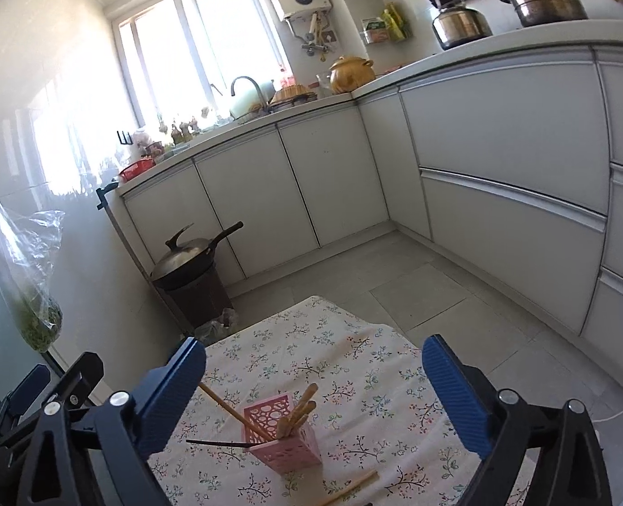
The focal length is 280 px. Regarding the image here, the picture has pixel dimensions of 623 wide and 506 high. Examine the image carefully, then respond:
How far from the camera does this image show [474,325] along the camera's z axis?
73.9 cm

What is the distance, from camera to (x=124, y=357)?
720 millimetres

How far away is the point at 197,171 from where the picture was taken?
1.142 meters

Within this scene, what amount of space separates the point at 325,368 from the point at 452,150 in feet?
2.341

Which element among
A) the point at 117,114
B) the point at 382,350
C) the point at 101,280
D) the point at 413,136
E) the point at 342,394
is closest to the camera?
the point at 342,394

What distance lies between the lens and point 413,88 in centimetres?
75.6

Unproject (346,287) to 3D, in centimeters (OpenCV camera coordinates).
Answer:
(15.0, 15.0, 118.2)

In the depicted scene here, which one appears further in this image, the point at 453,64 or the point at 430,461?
the point at 453,64

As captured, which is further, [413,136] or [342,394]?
[413,136]

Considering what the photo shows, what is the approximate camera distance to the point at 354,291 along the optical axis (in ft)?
3.736

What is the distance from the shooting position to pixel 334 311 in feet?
2.082

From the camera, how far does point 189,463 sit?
349mm

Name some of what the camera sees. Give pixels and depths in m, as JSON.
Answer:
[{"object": "pale wooden chopstick", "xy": [333, 498], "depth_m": 0.251}, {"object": "dark lidded wok", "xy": [185, 257], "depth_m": 0.988}]

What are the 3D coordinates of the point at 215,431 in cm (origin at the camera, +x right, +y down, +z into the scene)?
(-17.6, 32.2, 40.6)

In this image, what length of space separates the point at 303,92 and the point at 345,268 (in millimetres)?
944

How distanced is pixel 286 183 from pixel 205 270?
536 mm

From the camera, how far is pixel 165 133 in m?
1.528

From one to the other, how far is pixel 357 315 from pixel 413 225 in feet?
1.685
